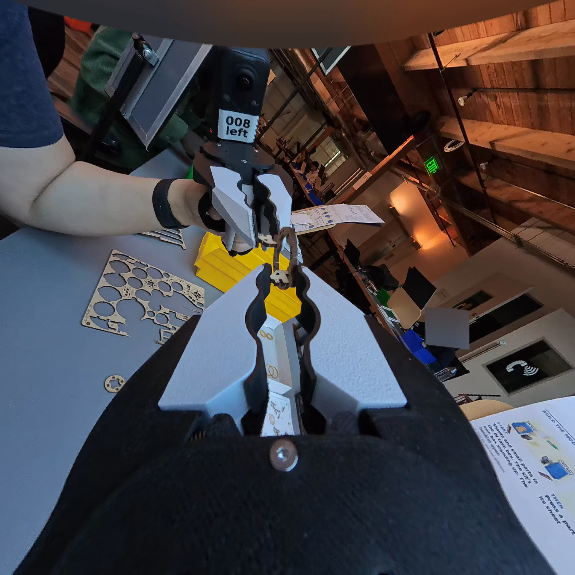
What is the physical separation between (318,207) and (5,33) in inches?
50.57

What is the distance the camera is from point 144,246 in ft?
1.600

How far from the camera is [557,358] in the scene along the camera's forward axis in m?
3.216

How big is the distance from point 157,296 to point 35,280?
15.5 cm

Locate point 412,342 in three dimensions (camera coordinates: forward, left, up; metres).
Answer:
(1.969, -1.023, -0.451)

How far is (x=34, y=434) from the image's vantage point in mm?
226

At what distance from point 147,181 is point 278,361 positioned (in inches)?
17.13

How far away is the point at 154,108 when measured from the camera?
56.1 cm

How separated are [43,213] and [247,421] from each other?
1.322 ft

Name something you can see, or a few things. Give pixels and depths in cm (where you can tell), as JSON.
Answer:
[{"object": "loose small gear", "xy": [114, 383]}, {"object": "white box", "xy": [273, 351], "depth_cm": 58.6}, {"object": "yellow bin", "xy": [230, 267], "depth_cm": 53.5}, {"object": "punched-out wooden sheet", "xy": [140, 295], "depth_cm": 40.6}]

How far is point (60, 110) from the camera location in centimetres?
78.4

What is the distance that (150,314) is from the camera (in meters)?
0.398

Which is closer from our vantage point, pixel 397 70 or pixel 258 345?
pixel 258 345

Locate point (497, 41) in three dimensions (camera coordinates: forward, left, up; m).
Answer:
(2.667, -2.319, 2.720)

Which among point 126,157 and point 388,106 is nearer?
point 126,157

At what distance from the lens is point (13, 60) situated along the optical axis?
219 millimetres

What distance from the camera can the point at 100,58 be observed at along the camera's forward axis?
62.2cm

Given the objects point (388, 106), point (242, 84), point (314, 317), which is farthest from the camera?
point (388, 106)
